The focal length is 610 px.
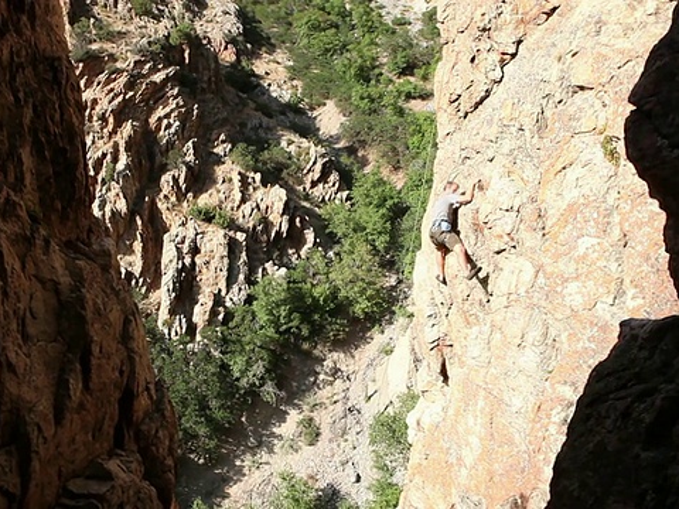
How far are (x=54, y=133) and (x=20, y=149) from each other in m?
0.97

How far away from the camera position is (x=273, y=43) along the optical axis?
48525 millimetres

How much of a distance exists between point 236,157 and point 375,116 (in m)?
12.5

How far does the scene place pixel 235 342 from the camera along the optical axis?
30430mm

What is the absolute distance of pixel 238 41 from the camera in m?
44.0

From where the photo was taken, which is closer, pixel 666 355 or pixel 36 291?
pixel 666 355

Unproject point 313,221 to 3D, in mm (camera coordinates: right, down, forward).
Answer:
(-1515, -1917, 35170)

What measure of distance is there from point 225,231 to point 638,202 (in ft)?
81.6

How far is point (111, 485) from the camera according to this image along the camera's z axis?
725 centimetres

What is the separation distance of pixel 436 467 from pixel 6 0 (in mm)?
11424

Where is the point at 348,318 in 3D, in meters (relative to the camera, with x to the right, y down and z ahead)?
(0.48, 3.40, 32.29)

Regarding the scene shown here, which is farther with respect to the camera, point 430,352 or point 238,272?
point 238,272

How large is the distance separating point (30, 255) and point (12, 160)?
4.19ft

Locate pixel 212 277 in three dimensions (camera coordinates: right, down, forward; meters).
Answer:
(-6.45, 1.19, 31.01)

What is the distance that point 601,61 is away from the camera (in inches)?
395

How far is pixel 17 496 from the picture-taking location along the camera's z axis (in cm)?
608

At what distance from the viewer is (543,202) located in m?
10.8

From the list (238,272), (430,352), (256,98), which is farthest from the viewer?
(256,98)

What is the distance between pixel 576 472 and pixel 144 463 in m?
6.39

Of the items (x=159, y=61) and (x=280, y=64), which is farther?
(x=280, y=64)

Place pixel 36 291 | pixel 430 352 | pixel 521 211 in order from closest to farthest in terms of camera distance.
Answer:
pixel 36 291
pixel 521 211
pixel 430 352

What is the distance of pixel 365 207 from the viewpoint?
3521 centimetres

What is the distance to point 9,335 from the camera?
626 centimetres
